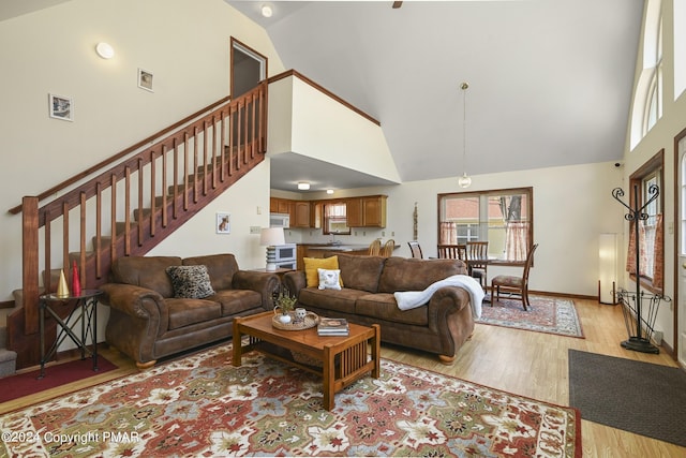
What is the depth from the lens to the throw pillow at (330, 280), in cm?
410.2
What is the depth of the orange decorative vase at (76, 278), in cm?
278.9
